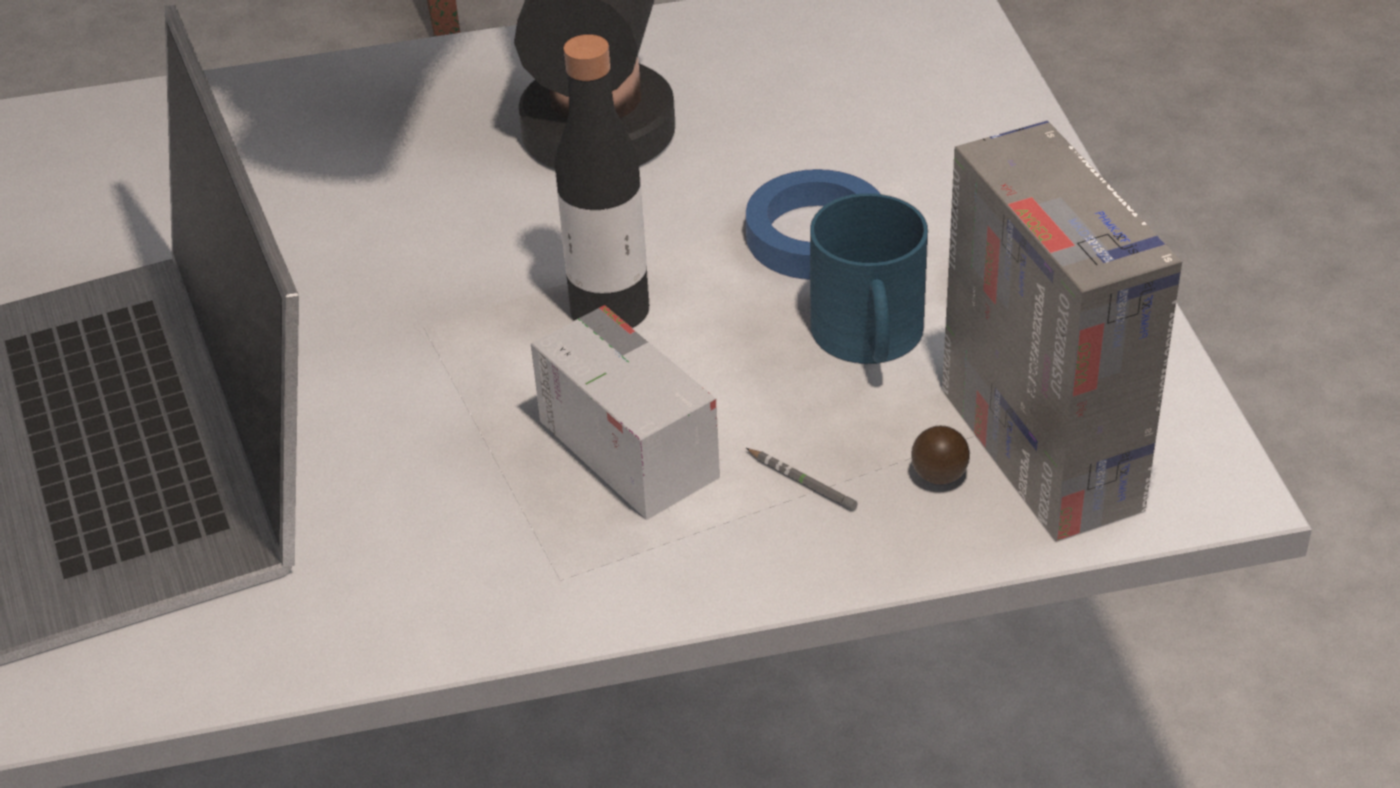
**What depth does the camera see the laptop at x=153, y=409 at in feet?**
Somewhere near 4.9 feet.

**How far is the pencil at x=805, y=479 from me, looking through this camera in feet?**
About 4.6 feet.

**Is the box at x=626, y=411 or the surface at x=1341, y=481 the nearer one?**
It's the box at x=626, y=411.

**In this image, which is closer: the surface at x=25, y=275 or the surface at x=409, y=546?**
That would be the surface at x=409, y=546.

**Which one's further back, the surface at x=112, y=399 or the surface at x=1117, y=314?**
Probably the surface at x=112, y=399.

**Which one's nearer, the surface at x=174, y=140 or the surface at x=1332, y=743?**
Pretty sure it's the surface at x=174, y=140.

